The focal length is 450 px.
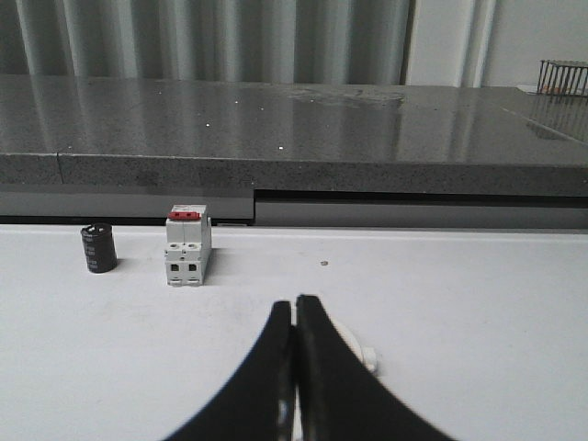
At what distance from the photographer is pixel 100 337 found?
1.291 ft

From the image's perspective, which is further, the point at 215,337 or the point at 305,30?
the point at 305,30

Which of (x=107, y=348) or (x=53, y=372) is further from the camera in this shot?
(x=107, y=348)

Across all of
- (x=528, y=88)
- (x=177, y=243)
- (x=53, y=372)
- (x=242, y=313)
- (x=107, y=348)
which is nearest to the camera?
(x=53, y=372)

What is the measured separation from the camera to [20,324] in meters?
0.406

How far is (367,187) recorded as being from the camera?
0.556m

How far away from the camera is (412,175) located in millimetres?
548

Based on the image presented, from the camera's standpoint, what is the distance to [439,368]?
37.1 cm

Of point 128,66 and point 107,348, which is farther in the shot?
point 128,66

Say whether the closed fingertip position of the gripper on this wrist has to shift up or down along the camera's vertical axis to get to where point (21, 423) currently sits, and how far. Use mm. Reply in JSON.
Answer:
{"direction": "down", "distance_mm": 114}

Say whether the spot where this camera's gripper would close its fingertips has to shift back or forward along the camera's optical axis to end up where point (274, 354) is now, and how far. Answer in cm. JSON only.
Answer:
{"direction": "back", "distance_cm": 3.1}

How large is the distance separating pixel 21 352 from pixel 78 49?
83.2 cm

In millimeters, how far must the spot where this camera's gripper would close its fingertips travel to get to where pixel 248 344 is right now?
290

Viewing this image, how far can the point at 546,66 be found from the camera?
1.066 meters

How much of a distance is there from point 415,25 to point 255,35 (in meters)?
0.364

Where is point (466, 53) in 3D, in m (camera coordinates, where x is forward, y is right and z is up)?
(1.061, 0.408, 0.363)

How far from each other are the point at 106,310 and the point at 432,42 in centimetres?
93.2

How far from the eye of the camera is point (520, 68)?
1.089m

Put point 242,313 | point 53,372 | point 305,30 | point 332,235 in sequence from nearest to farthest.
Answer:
point 53,372, point 242,313, point 332,235, point 305,30

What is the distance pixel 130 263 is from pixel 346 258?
0.799 feet

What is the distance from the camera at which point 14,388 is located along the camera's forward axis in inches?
13.38

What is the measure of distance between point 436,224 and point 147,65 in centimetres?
76.2

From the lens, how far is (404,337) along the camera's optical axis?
40.4cm

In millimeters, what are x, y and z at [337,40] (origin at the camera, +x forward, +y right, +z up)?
(1018, 104, 378)

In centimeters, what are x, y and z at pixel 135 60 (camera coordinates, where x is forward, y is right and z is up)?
(102.0, -34.8, 33.5)

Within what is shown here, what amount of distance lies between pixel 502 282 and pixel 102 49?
95.5cm

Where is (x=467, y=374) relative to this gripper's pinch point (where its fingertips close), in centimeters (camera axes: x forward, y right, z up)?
(24.9, 13.8, -10.0)
